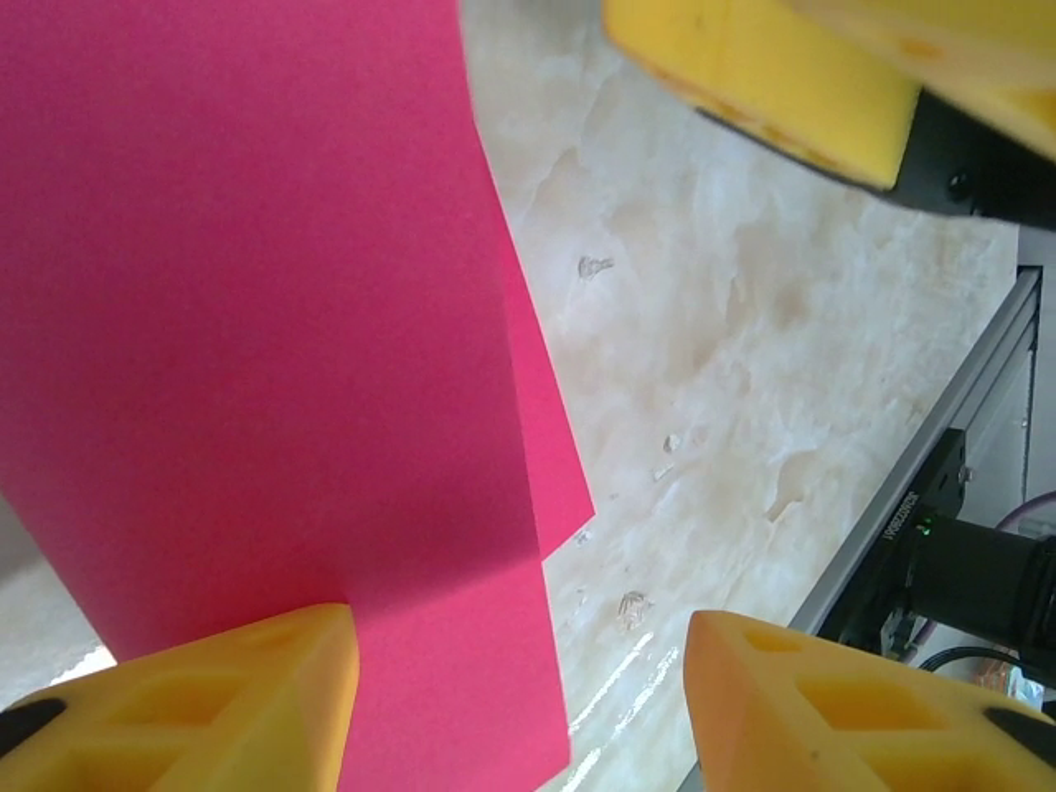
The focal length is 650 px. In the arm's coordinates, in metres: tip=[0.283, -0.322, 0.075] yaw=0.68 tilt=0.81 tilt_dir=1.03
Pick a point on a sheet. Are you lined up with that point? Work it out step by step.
Sheet: at (249, 330)
Going straight down, the gripper lands at: (321, 522)
Error right in the picture ~ -0.031 m
Error up in the picture ~ 0.046 m
Picture right, in the arm's axes = (cos(yaw), sin(yaw)) = (cos(0.68), sin(0.68)) = (0.778, 0.629)
Picture up, in the arm's axes = (-sin(yaw), cos(yaw)) = (-0.629, 0.778)
Move = error right * picture right + error up * picture up = -0.031 * (0.778, 0.629) + 0.046 * (-0.629, 0.778) = (-0.053, 0.016) m
New position = tip + move = (0.283, -0.322) + (-0.053, 0.016) = (0.230, -0.306) m
Length of the move = sqrt((-0.053)**2 + 0.016**2) = 0.055 m
Lined up (within 0.02 m)? 0.055 >= 0.02, so no
